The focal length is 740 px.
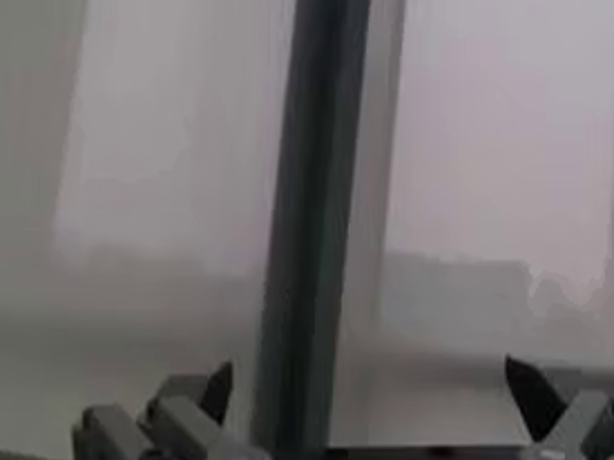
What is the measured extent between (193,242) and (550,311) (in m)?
0.468

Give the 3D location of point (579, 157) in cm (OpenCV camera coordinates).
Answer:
(34.4, -9.2, 91.1)

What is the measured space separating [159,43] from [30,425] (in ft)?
1.774

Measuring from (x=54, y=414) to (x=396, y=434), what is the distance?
0.448 meters

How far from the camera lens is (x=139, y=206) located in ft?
3.319

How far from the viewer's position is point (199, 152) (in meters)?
1.002

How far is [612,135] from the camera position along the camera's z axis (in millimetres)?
906

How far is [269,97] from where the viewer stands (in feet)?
3.257

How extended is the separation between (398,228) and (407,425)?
24.5 cm

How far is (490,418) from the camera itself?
886 mm

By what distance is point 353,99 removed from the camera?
3.187 feet

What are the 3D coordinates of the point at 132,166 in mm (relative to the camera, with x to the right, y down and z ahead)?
(-238, -88, 1019)

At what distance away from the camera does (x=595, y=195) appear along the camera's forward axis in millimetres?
900

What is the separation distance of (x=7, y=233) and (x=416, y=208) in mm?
565

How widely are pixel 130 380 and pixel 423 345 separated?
38.4 centimetres

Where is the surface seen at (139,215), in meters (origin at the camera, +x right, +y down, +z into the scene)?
(-0.226, -0.020, 1.011)

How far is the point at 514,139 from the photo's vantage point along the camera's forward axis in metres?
0.934

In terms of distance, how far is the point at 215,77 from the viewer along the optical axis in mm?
1007
